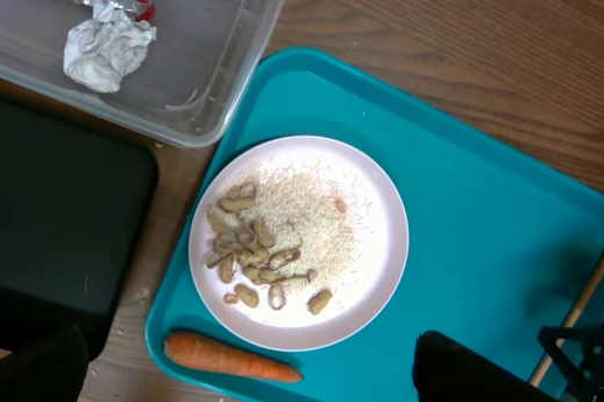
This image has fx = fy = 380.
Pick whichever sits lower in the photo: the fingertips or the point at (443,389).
the point at (443,389)
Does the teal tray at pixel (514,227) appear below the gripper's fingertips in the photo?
no
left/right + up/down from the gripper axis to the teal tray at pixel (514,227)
right: 9.8 inches and down: 3.9 inches
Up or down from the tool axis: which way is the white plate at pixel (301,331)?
down
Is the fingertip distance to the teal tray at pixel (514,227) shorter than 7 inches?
no
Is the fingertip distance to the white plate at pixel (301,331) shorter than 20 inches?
yes
